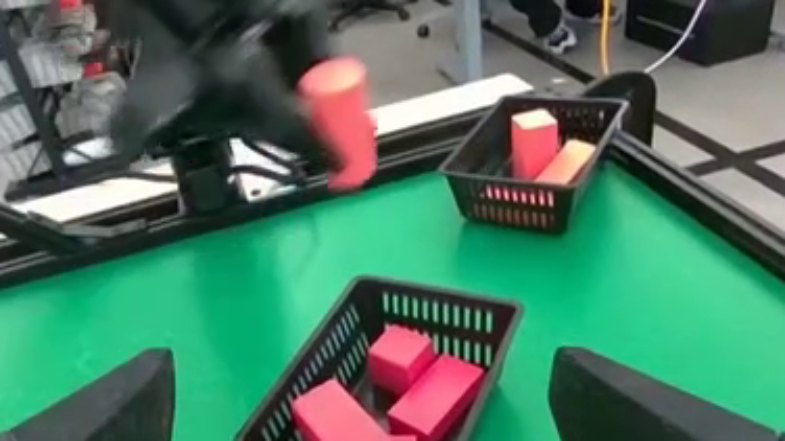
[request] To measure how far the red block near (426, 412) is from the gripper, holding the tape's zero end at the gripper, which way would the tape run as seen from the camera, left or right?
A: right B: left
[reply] A: right
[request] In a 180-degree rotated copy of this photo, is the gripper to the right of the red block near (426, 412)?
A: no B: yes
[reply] B: yes
